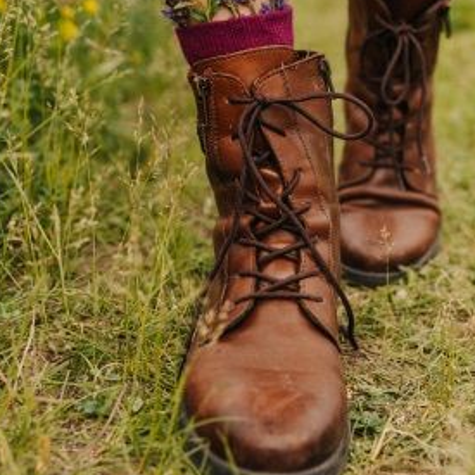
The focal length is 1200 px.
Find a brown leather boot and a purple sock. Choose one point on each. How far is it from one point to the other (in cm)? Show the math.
Brown leather boot: pixel (270, 278), depth: about 87.1 cm
Purple sock: pixel (235, 35), depth: about 88.4 cm
Gap across the image: about 18.0 cm
Depth gap = 88.4 - 87.1 = 1.3 cm
Distance = sqrt(gap across the image^2 + depth gap^2) = sqrt(18.0^2 + 1.3^2) = 18.0 cm
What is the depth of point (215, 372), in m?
0.814
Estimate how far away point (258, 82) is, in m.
0.885
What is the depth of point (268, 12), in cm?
89.6
